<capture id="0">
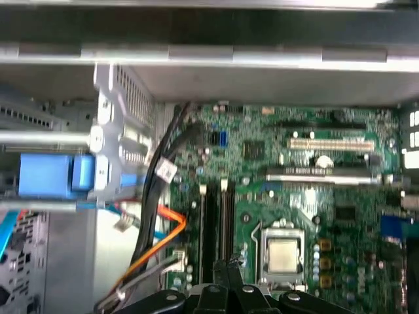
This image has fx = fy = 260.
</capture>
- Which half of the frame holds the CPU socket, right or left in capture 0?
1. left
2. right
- 2
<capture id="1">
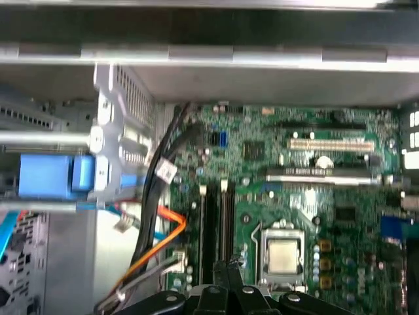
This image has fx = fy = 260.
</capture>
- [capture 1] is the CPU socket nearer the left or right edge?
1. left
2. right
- 2
